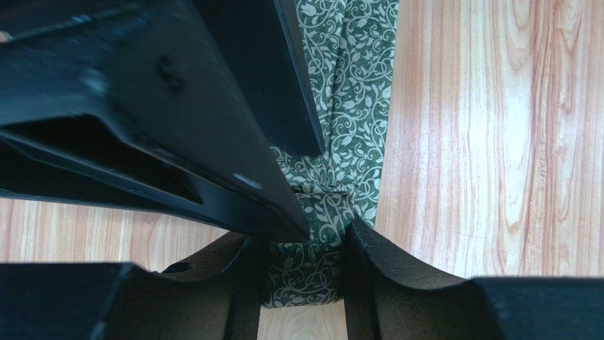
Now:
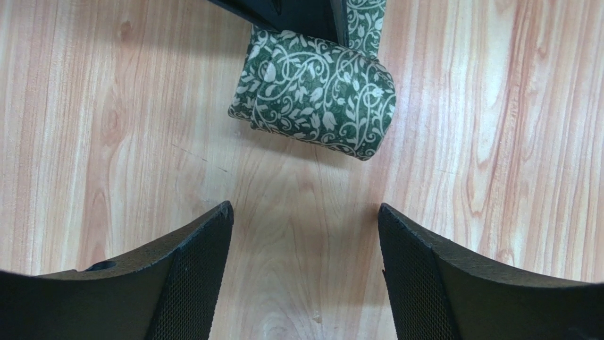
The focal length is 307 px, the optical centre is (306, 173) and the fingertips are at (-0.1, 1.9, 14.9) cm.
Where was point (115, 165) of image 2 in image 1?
[154, 239]
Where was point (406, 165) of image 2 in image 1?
[430, 231]
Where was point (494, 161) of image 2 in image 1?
[525, 223]
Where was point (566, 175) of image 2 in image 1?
out of view
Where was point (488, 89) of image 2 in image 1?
[511, 149]
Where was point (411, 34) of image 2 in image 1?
[425, 101]
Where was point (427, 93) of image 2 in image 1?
[446, 158]
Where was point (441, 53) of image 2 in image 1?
[457, 116]
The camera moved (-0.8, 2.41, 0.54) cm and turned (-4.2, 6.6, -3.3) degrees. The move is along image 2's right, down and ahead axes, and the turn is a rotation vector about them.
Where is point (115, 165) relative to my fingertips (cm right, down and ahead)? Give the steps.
In image 1: (154, 239)
Lens distortion: small
Without the rotation = (154, 239) rotated by (4.2, -6.6, 3.3) degrees = (106, 209)
Shift in y = 209 - 165 = 44 px
Pixels from centre = 209 - 173 = 36 px
Depth = (focal length · move down - pixels from centre · move ahead) / shift = (307 · 2.41 - 36 · 0.54) / 44 = (739.87 - 19.44) / 44 = 720.43 / 44 = 16.4 cm
Right of the camera = (x - centre x) · depth / focal length = (115 - 306) · 16.4 / 307 = -10.2 cm
Down from the camera = (y - centre y) · depth / focal length = (165 - 173) · 16.4 / 307 = -0.4 cm
From the fingertips = (right, down, depth) - fingertips = (-10.2, -0.4, 16.4) - (-0.1, 1.9, 14.9) = (-10.1, -2.3, 1.5) cm
Would the fingertips close on that exact spot? no
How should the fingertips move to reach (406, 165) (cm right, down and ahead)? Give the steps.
In image 1: (430, 231)
Lens distortion: small
Without the rotation = (430, 231) rotated by (4.2, -6.6, 3.3) degrees = (387, 212)
Shift in y = 212 - 165 = 47 px
Pixels from centre = 212 - 173 = 39 px
Depth = (focal length · move down - pixels from centre · move ahead) / shift = (307 · 2.41 - 39 · 0.54) / 47 = (739.87 - 21.06) / 47 = 718.81 / 47 = 15.3 cm
Right of the camera = (x - centre x) · depth / focal length = (406 - 306) · 15.3 / 307 = 5.0 cm
Down from the camera = (y - centre y) · depth / focal length = (165 - 173) · 15.3 / 307 = -0.4 cm
From the fingertips = (right, down, depth) - fingertips = (5.0, -0.4, 15.3) - (-0.1, 1.9, 14.9) = (5.1, -2.3, 0.4) cm
Would the fingertips close on that exact spot? no
